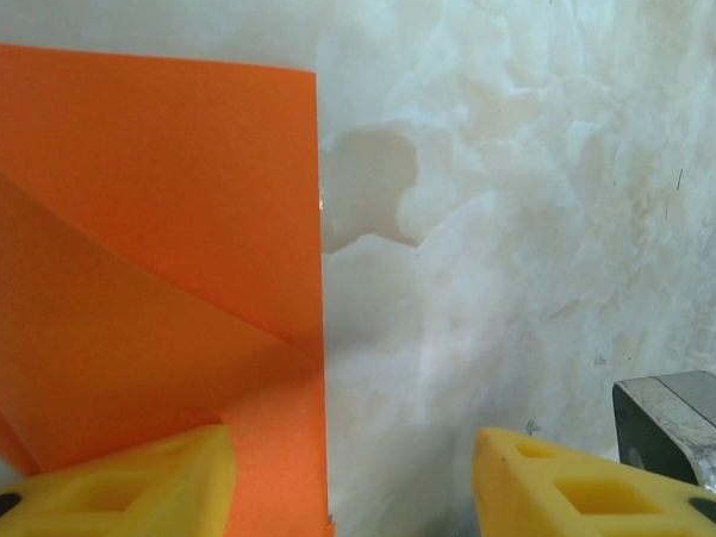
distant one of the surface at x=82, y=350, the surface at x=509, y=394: The surface at x=509, y=394
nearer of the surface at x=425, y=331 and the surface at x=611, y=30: The surface at x=425, y=331
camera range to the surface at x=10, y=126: 61 millimetres
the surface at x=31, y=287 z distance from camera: 66 millimetres
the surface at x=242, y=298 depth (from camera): 87 millimetres
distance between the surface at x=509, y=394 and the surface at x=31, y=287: 145 millimetres
